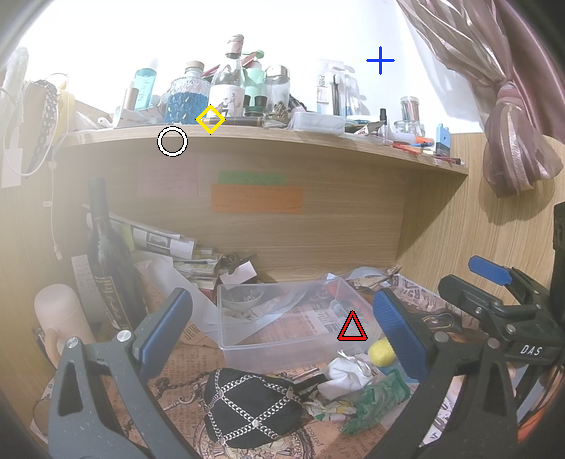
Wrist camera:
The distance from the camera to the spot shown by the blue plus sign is 455 mm.
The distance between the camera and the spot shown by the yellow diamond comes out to 226 mm.
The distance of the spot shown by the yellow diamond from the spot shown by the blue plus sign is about 576 mm.
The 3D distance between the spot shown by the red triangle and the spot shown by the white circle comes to 447 mm.
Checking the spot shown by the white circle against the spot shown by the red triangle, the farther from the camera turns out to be the spot shown by the red triangle.
